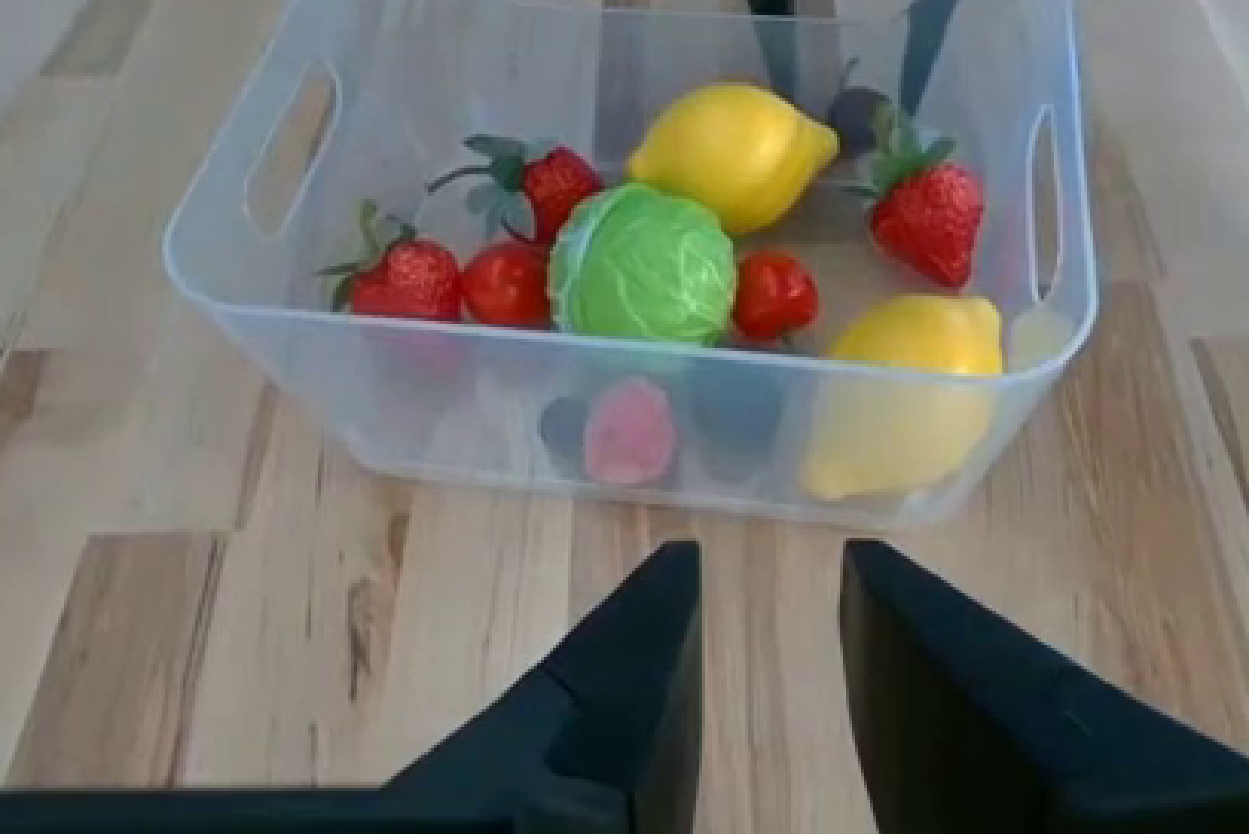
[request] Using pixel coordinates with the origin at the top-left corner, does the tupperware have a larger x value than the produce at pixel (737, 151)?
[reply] no
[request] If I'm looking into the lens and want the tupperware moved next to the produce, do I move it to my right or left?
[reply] left
